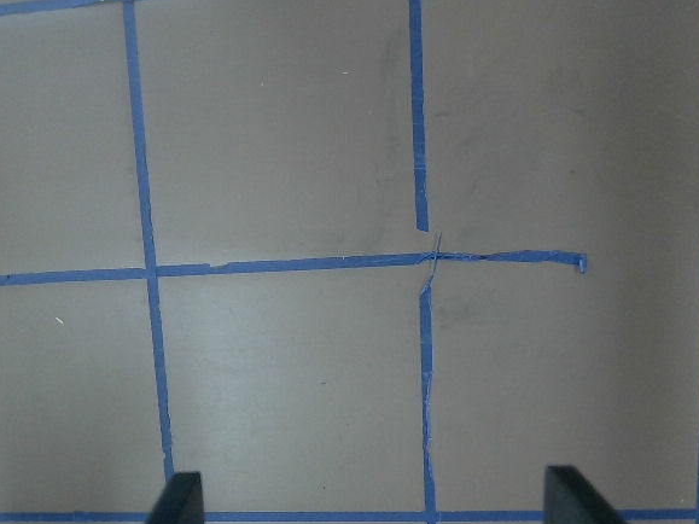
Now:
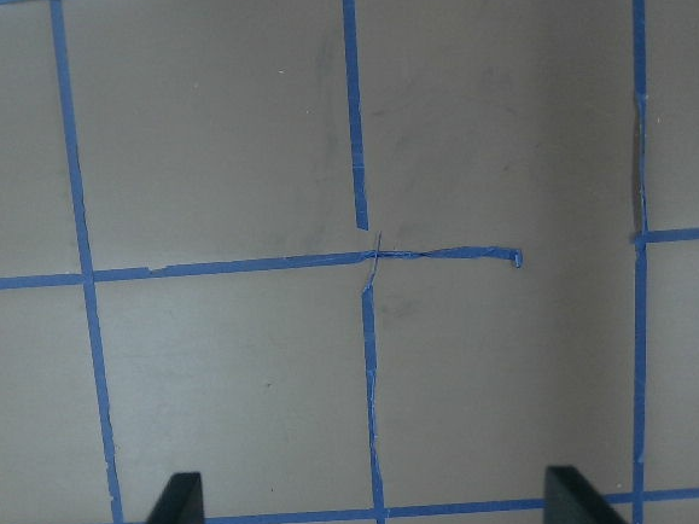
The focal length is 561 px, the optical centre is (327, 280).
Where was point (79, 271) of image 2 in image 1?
[143, 265]
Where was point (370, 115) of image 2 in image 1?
[433, 116]
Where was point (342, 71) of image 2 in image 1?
[406, 72]
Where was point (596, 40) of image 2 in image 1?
[671, 40]
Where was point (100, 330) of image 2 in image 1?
[162, 323]
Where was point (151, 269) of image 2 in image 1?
[212, 266]
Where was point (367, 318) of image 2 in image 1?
[424, 319]
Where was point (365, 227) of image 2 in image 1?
[424, 228]
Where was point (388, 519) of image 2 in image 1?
[439, 523]
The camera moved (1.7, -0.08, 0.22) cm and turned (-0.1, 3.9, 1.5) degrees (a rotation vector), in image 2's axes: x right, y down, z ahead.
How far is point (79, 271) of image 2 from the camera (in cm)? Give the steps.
Match in image 1: (143, 265)
Lens distortion: small
Corrected for the turn = (143, 265) rotated by (0.1, -3.9, -1.5) degrees = (99, 269)
Shift in x = 99 - 79 = 20 px
Pixels from centre = 99 - 327 = -228 px
Depth = (focal length × move right - pixels from centre × move ahead) / shift = (561 × 1.7 - (-228) × 0.22) / 20 = (953.7 - (-50.16)) / 20 = 1003.86 / 20 = 50.2 cm
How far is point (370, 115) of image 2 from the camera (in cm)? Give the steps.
Match in image 1: (433, 116)
Lens distortion: small
Corrected for the turn = (433, 116) rotated by (0.1, -3.9, -1.5) degrees = (390, 114)
Shift in x = 390 - 370 = 20 px
Pixels from centre = 390 - 327 = 63 px
Depth = (focal length × move right - pixels from centre × move ahead) / shift = (561 × 1.7 - 63 × 0.22) / 20 = (953.7 - 13.86) / 20 = 939.84 / 20 = 47.0 cm
